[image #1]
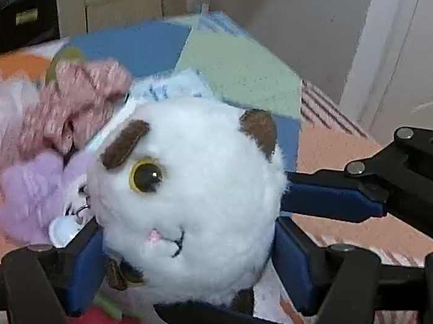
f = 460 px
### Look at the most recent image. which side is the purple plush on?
left

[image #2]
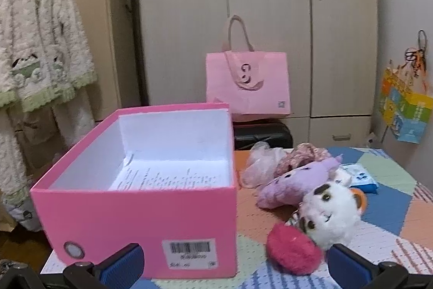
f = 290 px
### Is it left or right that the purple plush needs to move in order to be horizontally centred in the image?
left

